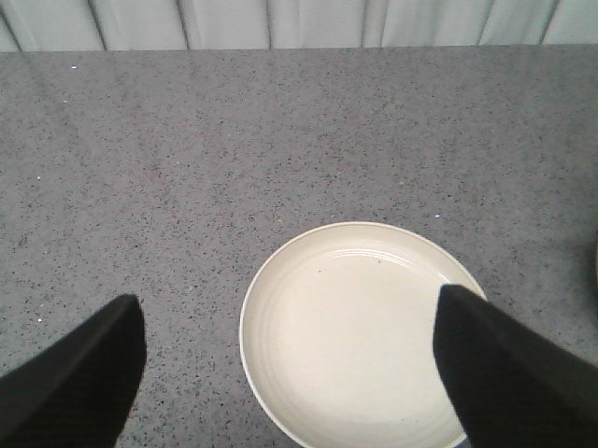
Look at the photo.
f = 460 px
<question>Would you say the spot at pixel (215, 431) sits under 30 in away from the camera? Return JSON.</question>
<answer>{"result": true}</answer>
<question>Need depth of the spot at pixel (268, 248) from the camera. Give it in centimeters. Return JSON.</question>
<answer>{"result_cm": 44.0}</answer>
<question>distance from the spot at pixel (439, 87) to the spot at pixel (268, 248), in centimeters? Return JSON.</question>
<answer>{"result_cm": 31.9}</answer>
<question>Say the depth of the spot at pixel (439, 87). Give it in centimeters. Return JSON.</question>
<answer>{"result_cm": 58.7}</answer>
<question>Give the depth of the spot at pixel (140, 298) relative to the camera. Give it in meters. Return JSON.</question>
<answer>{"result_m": 0.415}</answer>
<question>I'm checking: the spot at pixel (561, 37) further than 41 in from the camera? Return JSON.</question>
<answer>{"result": false}</answer>
